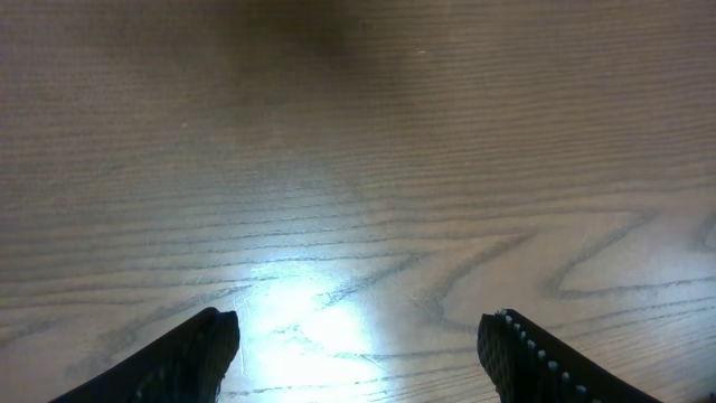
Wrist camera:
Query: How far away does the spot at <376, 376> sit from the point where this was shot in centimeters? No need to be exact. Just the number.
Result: 25
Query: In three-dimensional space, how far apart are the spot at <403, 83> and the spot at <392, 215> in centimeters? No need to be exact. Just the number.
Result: 8
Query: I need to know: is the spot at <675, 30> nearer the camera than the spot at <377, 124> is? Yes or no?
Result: no
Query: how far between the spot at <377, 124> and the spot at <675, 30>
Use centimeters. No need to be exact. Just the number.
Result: 23
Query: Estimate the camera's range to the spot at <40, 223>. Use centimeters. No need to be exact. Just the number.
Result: 19
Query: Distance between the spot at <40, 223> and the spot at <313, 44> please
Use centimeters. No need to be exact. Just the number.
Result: 18
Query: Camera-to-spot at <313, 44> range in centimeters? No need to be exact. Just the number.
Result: 21
